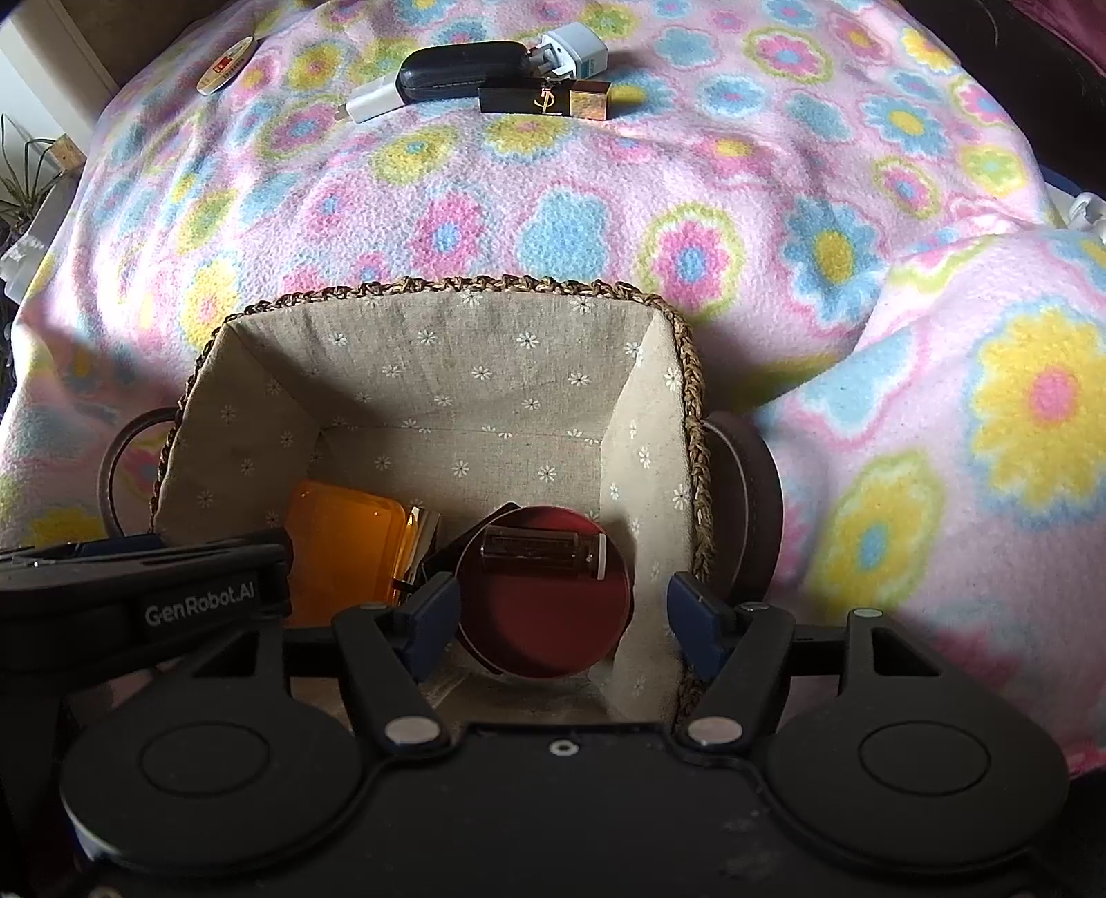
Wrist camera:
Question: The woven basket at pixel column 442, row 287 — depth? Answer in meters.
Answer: Looks like 0.202 m.

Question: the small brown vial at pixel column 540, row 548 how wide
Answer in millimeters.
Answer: Roughly 19 mm.

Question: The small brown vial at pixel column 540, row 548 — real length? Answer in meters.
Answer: 0.052 m.

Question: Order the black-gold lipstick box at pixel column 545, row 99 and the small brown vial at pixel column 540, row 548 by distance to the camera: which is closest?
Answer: It's the small brown vial.

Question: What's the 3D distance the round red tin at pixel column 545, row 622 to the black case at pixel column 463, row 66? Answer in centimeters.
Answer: It's about 32.1 cm.

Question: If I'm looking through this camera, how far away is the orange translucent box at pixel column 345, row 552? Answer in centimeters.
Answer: Approximately 22.7 cm.

